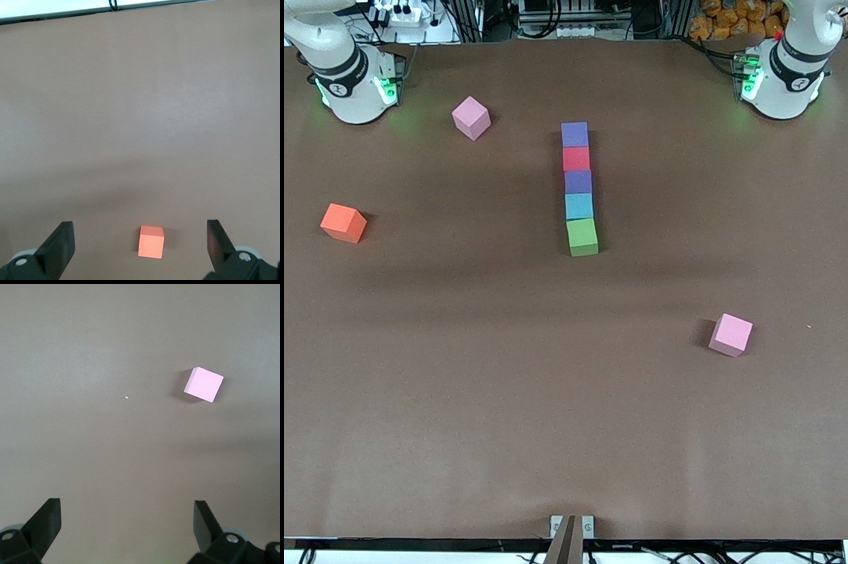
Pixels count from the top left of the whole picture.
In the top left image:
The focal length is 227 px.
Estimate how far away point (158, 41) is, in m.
0.62
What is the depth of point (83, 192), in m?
0.64
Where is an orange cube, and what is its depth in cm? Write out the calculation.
Pixel: (150, 241)
Edges: (138, 240), (163, 243)
Size in pixels = √((163 − 138)² + (243 − 240)²) = 25 px
Actual size ≈ 6.6 cm
Depth = focal length × actual size / size in pixels = 227 × 6.6 / 25 = 59.9 cm
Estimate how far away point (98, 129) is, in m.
0.63
